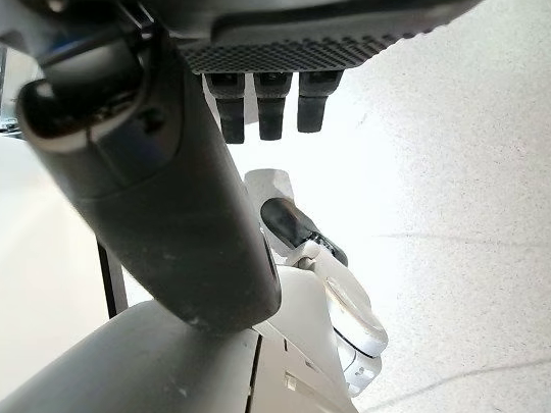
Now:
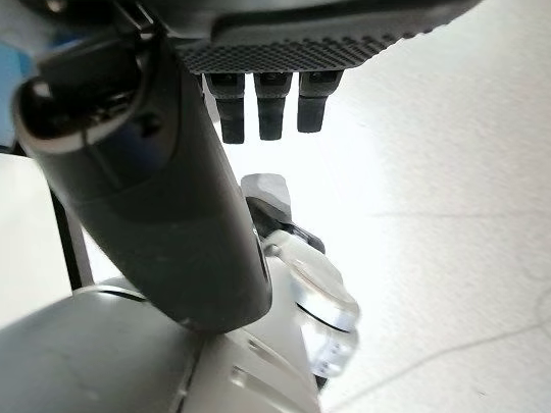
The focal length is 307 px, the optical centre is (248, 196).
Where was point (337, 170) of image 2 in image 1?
[369, 179]
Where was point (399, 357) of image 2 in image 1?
[418, 368]
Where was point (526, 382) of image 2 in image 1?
[543, 403]
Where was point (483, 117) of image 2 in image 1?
[524, 135]
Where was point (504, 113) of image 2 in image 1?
[546, 132]
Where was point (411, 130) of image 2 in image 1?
[449, 143]
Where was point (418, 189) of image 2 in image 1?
[451, 203]
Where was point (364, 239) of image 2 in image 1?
[392, 249]
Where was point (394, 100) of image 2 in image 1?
[433, 112]
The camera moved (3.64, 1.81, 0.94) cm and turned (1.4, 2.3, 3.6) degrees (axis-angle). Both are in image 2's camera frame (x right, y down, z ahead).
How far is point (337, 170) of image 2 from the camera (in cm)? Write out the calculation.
Match in image 1: (369, 179)
Lens distortion: small
With the camera's turn undone = (369, 179) rotated by (-1.4, -2.3, -3.6) degrees = (354, 180)
Disparity in x = 354 - 337 = 17 px
Pixels from centre = 354 - 248 = 106 px
Depth = (focal length * move right - pixels from centre * move ahead) / disparity = (307 * 3.64 - 106 * 0.94) / 17 = (1117.48 - 99.64) / 17 = 1017.84 / 17 = 59.9 cm
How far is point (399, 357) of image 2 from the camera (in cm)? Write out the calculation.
Match in image 1: (418, 368)
Lens distortion: small
With the camera's turn undone = (418, 368) rotated by (-1.4, -2.3, -3.6) degrees = (415, 363)
Disparity in x = 415 - 399 = 16 px
Pixels from centre = 415 - 248 = 167 px
Depth = (focal length * move right - pixels from centre * move ahead) / disparity = (307 * 3.64 - 167 * 0.94) / 16 = (1117.48 - 156.98) / 16 = 960.5 / 16 = 60.0 cm
